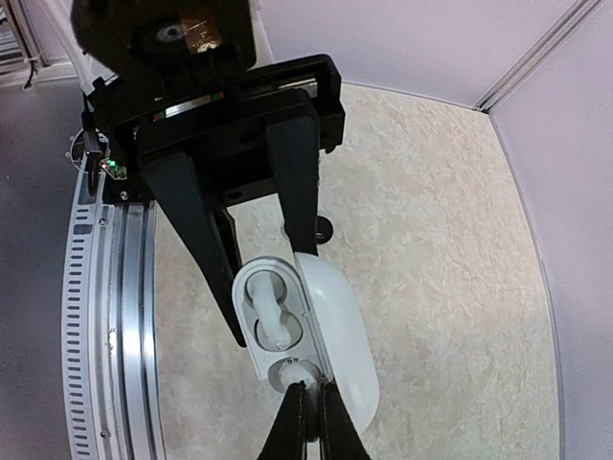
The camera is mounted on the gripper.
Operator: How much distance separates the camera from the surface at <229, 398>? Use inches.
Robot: Estimated at 13.8 in.
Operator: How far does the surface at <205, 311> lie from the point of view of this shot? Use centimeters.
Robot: 38.1 cm or so.
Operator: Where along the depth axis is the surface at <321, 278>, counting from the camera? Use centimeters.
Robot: Maybe 9.4 cm.
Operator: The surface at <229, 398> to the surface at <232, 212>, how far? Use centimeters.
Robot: ~24.2 cm
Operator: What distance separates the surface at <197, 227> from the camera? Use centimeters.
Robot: The depth is 11.0 cm.
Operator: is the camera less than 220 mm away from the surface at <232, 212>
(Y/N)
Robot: N
